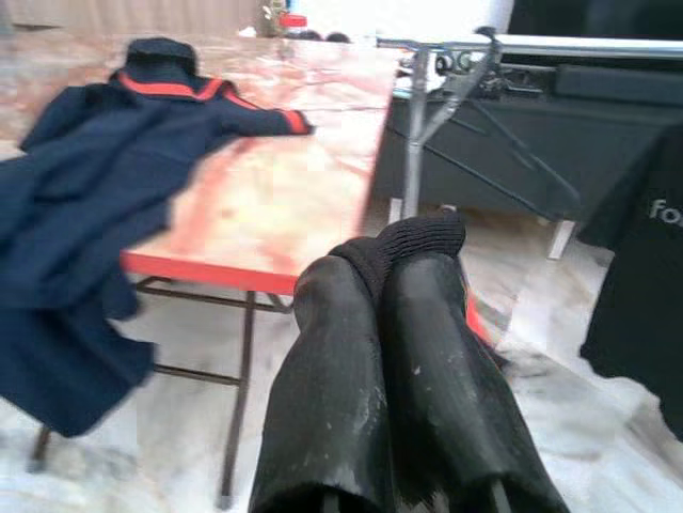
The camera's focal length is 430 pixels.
The camera sees pixel x=297, y=289 at a depth of 9.3 cm.
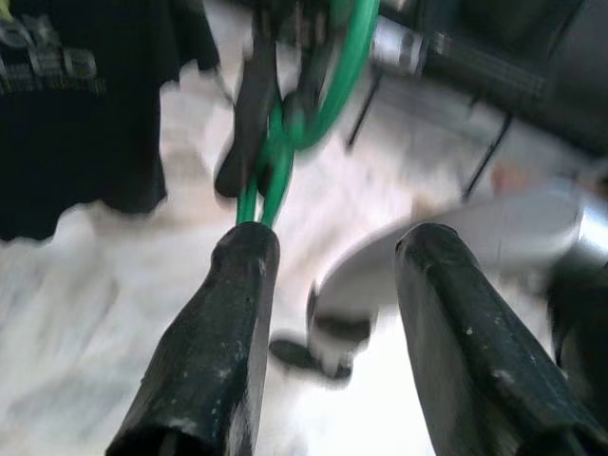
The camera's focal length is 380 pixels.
The camera sees pixel x=207, y=289 at a depth of 6.9 cm.
